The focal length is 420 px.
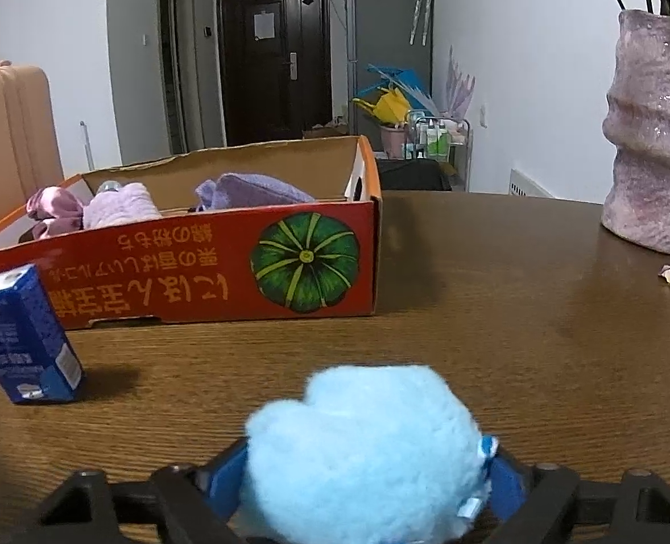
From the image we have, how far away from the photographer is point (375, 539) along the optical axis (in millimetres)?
92

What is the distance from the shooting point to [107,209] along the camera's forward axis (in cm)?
27.3

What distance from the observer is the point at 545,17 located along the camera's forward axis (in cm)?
94.0

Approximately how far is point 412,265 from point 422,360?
0.11m

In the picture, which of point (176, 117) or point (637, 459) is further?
point (176, 117)

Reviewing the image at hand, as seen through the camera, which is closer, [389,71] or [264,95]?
[389,71]

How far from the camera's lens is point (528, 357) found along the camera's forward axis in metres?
0.21

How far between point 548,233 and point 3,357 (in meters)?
0.43

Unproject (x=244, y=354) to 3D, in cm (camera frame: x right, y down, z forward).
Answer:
(-4.9, 4.3, 22.1)

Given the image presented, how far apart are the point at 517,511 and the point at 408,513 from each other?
0.04m

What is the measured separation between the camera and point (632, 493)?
0.207 feet

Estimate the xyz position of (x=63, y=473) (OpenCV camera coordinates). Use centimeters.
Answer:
(-12.8, 8.5, 14.9)

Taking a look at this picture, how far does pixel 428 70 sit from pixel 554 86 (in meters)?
1.86

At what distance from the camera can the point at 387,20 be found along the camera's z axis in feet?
8.06

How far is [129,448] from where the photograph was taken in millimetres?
164

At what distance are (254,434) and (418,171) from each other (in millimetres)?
1019

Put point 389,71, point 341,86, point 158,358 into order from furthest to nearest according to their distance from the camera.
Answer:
point 341,86 > point 389,71 > point 158,358

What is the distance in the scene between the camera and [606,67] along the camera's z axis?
0.70m

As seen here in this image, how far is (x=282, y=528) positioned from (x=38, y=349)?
0.16 metres

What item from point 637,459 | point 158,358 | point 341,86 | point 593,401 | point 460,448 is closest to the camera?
point 460,448

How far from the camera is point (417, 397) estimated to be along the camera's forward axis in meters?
0.13

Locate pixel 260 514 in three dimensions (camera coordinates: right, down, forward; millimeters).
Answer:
(-22, 65, 101)

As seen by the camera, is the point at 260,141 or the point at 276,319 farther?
the point at 260,141
